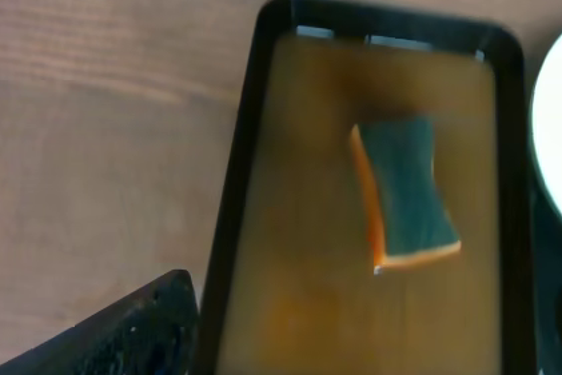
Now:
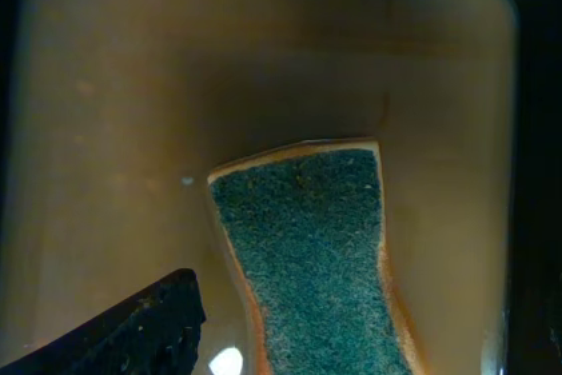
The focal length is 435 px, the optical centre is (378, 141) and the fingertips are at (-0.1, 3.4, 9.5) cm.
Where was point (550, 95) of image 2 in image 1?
[511, 104]
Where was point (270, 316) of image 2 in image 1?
[382, 186]
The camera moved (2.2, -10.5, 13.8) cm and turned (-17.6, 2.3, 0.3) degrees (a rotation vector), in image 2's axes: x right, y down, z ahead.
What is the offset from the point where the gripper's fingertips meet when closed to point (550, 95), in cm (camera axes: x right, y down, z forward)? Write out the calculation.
In image 1: (511, 104)
Lens distortion: small
With the camera's turn undone = (511, 104) rotated by (17.6, -2.3, -0.3) degrees = (501, -38)
Shift in y = -38 - 95 = -133 px
Pixels from centre = -38 - 141 = -179 px
Depth = (focal length · move down - pixels from centre · move ahead) / shift = (435 · (-10.5) - (-179) · 13.8) / (-133) = (-4567.5 - (-2470.2)) / (-133) = -2097.3 / (-133) = 15.8 cm
Right of the camera = (x - centre x) · depth / focal length = (550 - 378) · 15.8 / 435 = 6.2 cm
Down from the camera = (y - centre y) · depth / focal length = (95 - 141) · 15.8 / 435 = -1.7 cm
Offset = (right, down, depth) - fingertips = (6.2, -1.7, 15.8) - (-0.1, 3.4, 9.5) = (6.3, -5.1, 6.3) cm
Between the fingers? no
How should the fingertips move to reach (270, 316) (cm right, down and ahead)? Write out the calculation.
In image 1: (382, 186)
Lens distortion: small
With the camera's turn undone = (382, 186) rotated by (17.6, -2.3, -0.3) degrees = (364, 51)
Shift in y = 51 - 316 = -265 px
Pixels from centre = 51 - 141 = -90 px
Depth = (focal length · move down - pixels from centre · move ahead) / shift = (435 · (-10.5) - (-90) · 13.8) / (-265) = (-4567.5 - (-1242)) / (-265) = -3325.5 / (-265) = 12.5 cm
Right of the camera = (x - centre x) · depth / focal length = (270 - 378) · 12.5 / 435 = -3.1 cm
Down from the camera = (y - centre y) · depth / focal length = (316 - 141) · 12.5 / 435 = 5.0 cm
Offset = (right, down, depth) - fingertips = (-3.1, 5.0, 12.5) - (-0.1, 3.4, 9.5) = (-3.0, 1.6, 3.0) cm
Between the fingers? no
